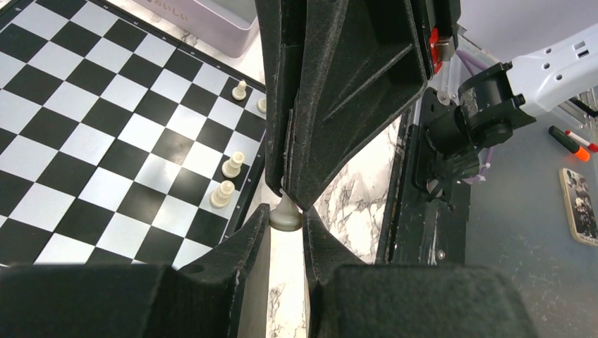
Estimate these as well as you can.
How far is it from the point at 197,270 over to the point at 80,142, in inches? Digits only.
10.7

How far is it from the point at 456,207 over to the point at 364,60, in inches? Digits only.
16.2

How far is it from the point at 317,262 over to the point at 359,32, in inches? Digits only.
3.6

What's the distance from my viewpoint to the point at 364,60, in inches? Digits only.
5.0

